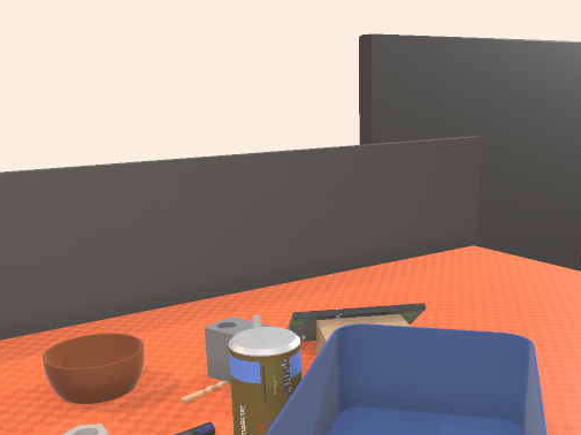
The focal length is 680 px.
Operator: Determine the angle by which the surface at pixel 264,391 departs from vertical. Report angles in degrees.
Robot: 0 degrees
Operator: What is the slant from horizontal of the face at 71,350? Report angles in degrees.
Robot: 85 degrees
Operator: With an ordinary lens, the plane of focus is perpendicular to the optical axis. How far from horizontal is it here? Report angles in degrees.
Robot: 79 degrees
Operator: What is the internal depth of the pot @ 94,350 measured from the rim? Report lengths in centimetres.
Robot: 4.1 centimeters
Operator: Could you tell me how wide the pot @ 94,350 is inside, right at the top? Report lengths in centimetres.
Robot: 10.8 centimeters
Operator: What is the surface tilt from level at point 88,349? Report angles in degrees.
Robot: 83 degrees
